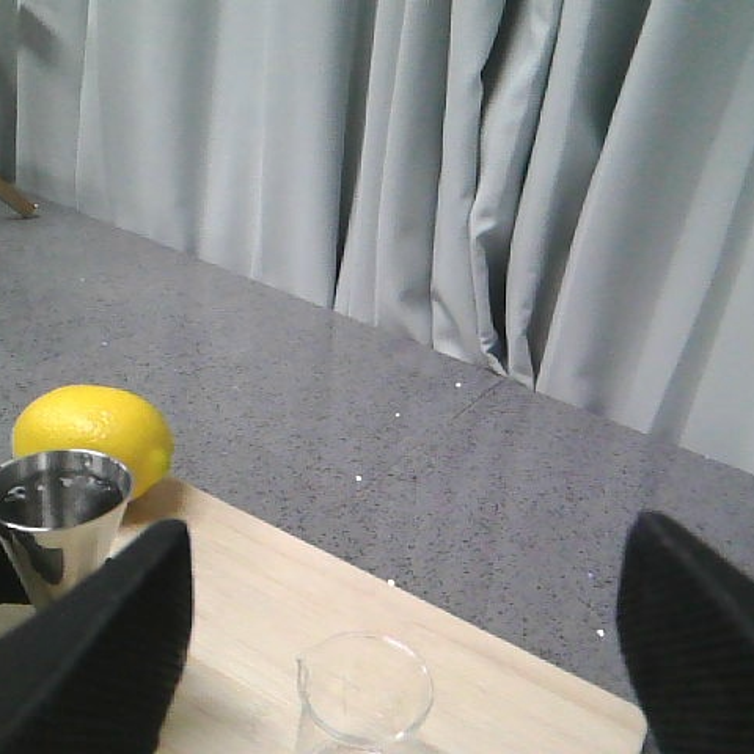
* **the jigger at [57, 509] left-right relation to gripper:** Left.
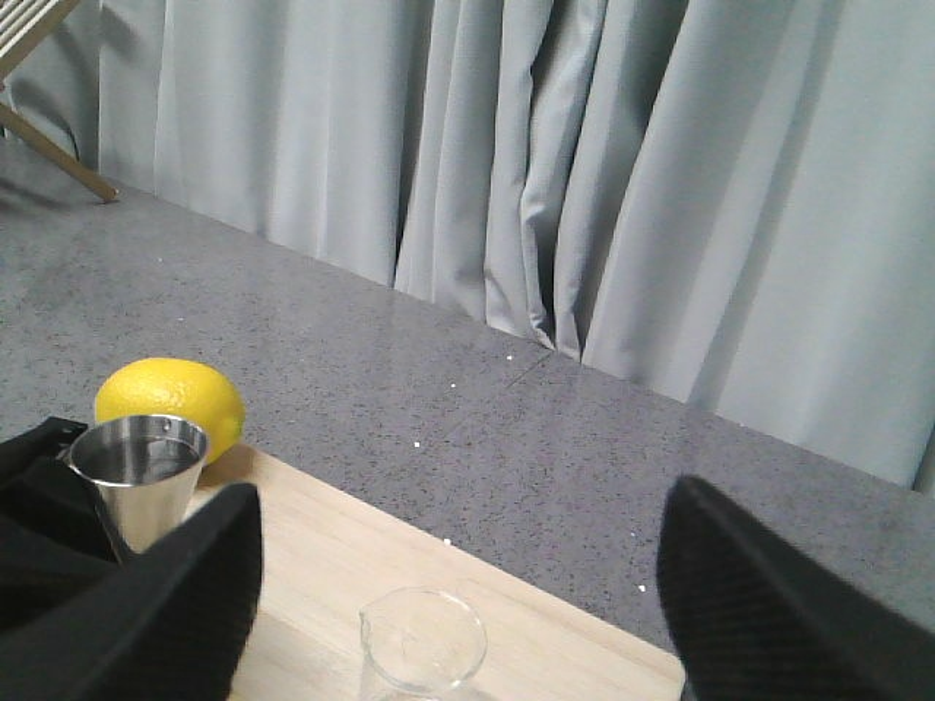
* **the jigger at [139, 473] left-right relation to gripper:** Left.
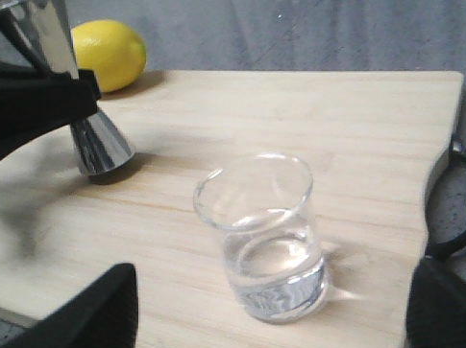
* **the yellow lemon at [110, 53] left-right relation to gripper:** Left.
